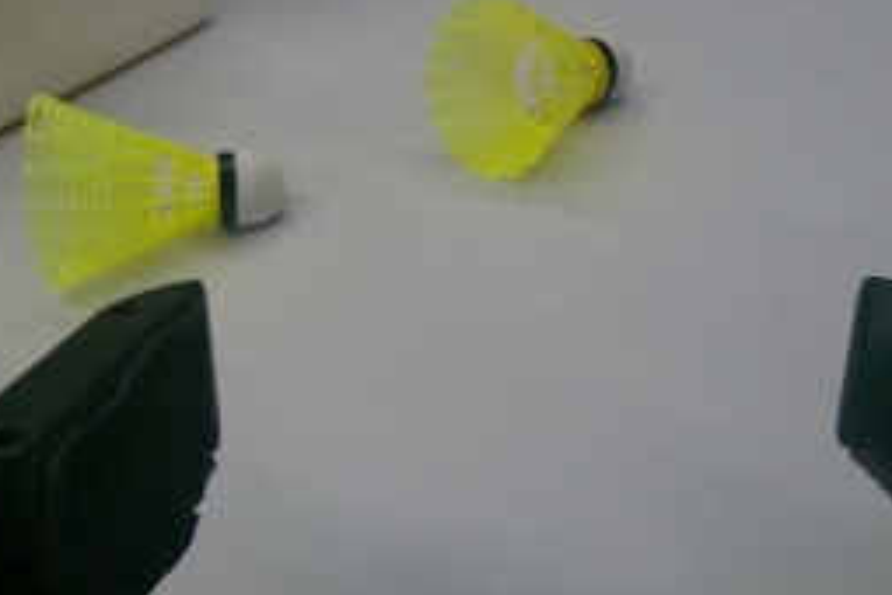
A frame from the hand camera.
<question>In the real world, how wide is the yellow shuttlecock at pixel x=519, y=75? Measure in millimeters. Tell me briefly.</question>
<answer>In reality, the yellow shuttlecock at pixel x=519, y=75 is 59 mm wide.</answer>
